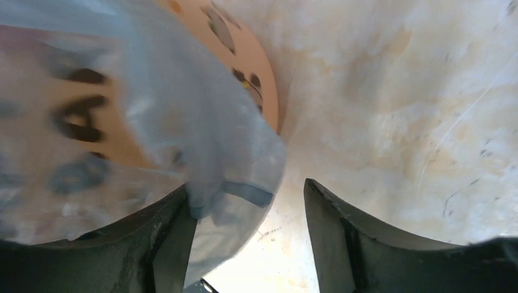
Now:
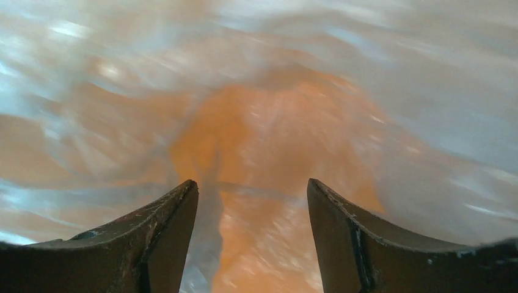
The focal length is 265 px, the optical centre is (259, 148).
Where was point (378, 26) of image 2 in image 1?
out of view
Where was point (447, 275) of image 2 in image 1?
on the gripper
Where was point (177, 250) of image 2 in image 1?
on the gripper
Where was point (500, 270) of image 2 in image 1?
on the gripper
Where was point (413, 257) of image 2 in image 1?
on the gripper
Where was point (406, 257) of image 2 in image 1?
on the gripper
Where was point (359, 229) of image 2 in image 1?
on the gripper
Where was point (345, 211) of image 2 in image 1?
on the gripper
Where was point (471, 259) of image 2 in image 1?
on the gripper
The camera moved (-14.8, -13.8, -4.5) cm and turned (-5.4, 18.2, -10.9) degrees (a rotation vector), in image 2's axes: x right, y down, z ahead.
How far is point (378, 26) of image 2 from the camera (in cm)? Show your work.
In image 1: out of view, so can't triangulate
Estimated depth ≈ 22.3 cm
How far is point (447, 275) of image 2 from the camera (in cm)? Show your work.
In image 1: it moves with the camera, so can't triangulate
Estimated depth ≈ 4.6 cm
